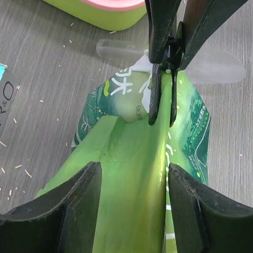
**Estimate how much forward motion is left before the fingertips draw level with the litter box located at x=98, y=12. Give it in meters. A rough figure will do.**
0.27 m

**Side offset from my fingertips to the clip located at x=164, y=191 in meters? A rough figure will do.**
0.02 m to the right

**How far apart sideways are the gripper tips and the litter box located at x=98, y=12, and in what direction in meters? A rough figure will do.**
0.05 m to the left

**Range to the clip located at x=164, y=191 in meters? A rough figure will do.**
0.14 m

